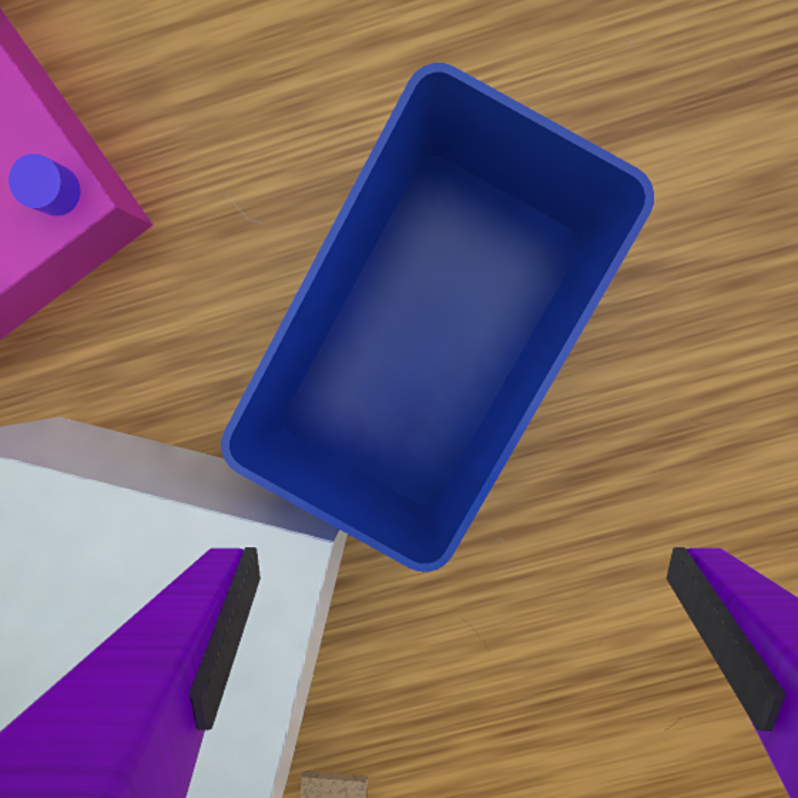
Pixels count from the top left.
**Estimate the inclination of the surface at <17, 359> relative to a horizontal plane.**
0°

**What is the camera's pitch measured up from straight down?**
5°

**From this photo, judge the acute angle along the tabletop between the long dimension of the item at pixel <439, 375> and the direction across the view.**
61°

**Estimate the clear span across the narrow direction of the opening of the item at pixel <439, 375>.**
7 centimeters

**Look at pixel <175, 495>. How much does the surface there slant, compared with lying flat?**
88°

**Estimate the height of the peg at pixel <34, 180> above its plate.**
1 centimeter

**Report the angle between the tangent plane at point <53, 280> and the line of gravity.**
0°

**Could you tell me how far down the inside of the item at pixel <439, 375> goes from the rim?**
7 centimeters

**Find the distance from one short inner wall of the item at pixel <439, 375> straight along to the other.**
12 centimeters

